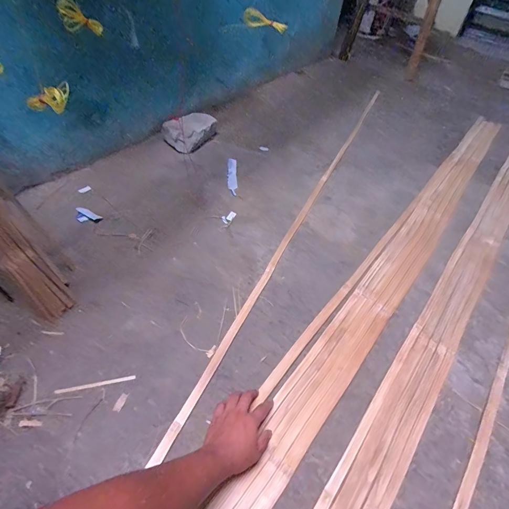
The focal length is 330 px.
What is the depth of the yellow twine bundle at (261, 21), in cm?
72.4
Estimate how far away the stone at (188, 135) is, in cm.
126.5
